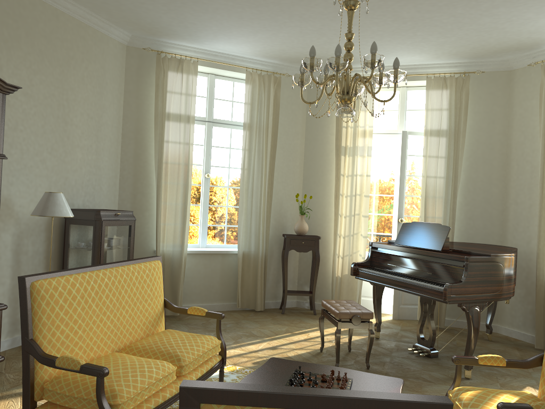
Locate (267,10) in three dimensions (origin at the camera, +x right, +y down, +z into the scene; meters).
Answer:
(-0.05, -2.06, 5.03)

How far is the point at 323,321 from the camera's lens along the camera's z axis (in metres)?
5.02

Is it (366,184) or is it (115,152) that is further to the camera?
(366,184)

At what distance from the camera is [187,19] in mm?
5397

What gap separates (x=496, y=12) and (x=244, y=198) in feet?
12.3

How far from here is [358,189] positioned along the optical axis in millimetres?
6783

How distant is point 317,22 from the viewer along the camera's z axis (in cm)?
528

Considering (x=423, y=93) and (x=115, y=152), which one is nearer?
(x=115, y=152)

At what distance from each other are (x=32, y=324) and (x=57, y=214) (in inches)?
80.5

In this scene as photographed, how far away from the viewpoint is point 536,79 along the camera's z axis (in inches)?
234

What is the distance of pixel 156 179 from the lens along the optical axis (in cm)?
612

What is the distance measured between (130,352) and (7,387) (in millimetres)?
1406

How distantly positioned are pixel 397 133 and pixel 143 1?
4.01 m

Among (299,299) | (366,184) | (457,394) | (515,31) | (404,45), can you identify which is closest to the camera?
(457,394)

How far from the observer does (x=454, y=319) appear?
6.46m

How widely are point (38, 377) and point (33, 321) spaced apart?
300 mm

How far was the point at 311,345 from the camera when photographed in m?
5.26

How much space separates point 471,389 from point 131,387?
1857mm

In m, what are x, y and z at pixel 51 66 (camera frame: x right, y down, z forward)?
(-2.32, -1.45, 4.95)

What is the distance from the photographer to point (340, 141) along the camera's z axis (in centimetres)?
690

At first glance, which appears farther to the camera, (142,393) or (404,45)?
(404,45)

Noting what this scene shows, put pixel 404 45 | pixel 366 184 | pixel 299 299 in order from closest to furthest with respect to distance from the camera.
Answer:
pixel 404 45 < pixel 366 184 < pixel 299 299

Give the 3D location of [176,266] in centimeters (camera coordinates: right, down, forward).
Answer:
(-125, 80, 615)
